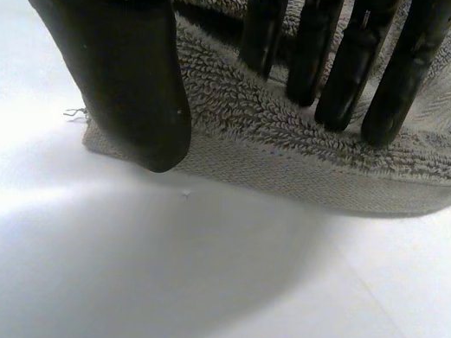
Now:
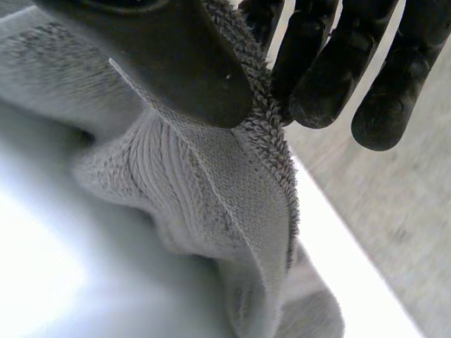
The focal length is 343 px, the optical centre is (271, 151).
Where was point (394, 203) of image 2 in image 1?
out of view
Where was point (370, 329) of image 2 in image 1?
out of view
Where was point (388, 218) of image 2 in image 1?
out of view
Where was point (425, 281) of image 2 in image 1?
out of view
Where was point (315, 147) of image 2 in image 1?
out of view
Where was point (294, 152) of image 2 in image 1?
out of view
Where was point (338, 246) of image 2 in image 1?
out of view
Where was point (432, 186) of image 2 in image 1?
out of view
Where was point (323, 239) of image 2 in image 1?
out of view
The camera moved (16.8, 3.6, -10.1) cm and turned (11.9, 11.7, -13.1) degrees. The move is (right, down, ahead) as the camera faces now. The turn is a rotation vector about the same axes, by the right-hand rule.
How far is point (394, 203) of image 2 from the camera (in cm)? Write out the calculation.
Match in image 1: out of view, so can't triangulate
Estimated depth ≈ 59.5 cm
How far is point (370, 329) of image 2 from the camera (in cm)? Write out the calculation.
Match in image 1: out of view, so can't triangulate
Estimated depth ≈ 43.8 cm
